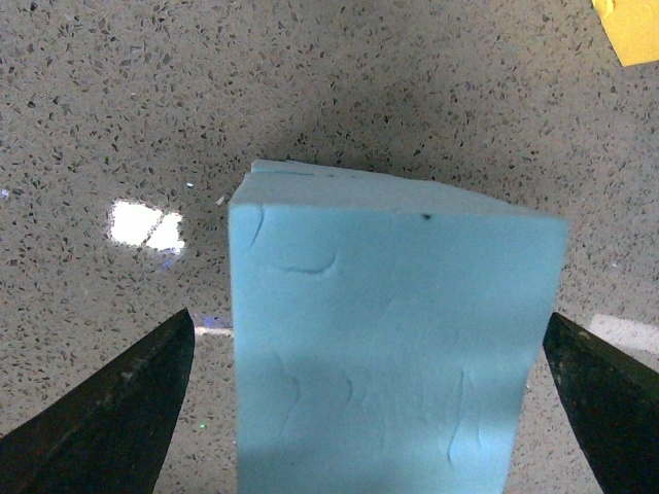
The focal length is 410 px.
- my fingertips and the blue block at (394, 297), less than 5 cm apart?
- Yep.
